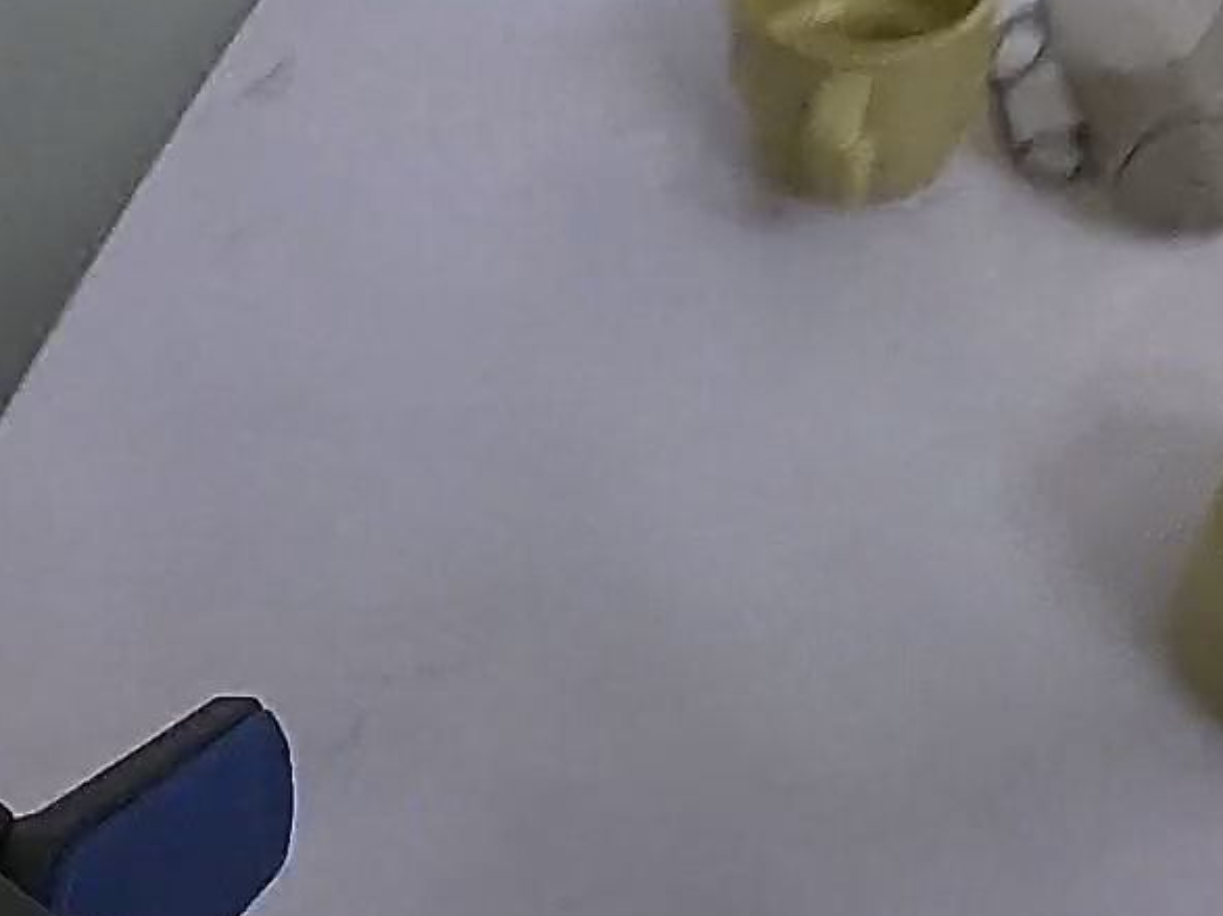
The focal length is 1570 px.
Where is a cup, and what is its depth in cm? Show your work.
Pixel: (814, 86)
Edges: (731, 47), (988, 47)
Size in the image = 988 − 731 = 257 px
True size ≈ 8.0 cm
Depth = focal length × true size / size in the image = 1570 × 8.0 / 257 = 48.9 cm
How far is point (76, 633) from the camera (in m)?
0.41
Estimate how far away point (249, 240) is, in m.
0.51
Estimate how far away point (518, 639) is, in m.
0.41
